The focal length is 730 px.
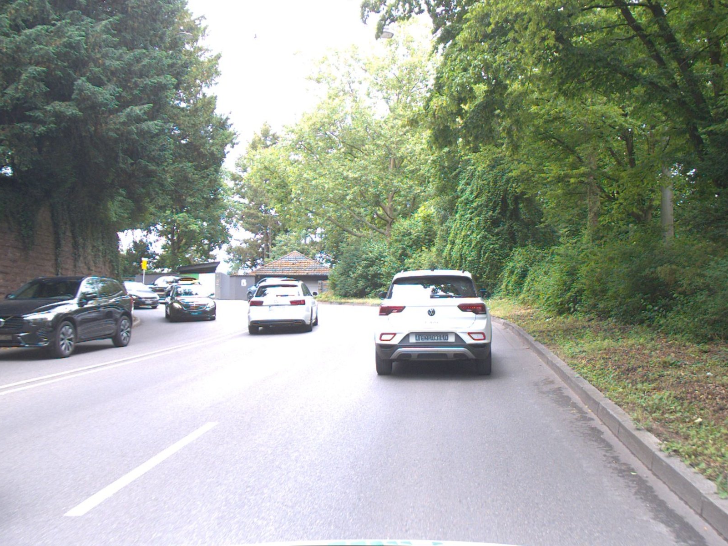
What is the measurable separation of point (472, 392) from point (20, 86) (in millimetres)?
12207

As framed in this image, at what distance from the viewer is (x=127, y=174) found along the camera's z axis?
21640mm

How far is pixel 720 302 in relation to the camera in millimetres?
11119

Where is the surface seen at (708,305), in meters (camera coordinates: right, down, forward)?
(5.19, 0.47, 11.20)

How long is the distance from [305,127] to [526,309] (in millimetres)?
22300

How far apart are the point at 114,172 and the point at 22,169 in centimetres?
279

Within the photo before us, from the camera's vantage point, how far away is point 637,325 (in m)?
15.1

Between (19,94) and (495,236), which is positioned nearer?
(19,94)

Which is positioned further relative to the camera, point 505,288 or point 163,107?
point 505,288

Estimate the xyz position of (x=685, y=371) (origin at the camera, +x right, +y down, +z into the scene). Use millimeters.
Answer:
(3922, 1145, 9067)

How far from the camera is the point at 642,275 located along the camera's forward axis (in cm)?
1515

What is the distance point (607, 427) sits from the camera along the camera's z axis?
7401 millimetres

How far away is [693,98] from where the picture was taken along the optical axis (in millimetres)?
15336

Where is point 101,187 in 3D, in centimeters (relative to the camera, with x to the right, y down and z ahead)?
(-794, -247, 2202)

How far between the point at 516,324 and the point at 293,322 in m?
5.96

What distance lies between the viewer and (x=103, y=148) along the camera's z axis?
750 inches

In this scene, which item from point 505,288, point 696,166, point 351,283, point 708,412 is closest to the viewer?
point 708,412

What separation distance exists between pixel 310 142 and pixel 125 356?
2908 centimetres

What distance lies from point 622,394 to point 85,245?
19660 millimetres

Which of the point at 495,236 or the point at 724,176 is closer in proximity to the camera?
the point at 724,176

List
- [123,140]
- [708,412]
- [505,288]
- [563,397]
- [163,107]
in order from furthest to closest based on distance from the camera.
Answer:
[505,288] → [163,107] → [123,140] → [563,397] → [708,412]

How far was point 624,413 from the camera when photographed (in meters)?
7.33

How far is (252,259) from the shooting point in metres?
71.5
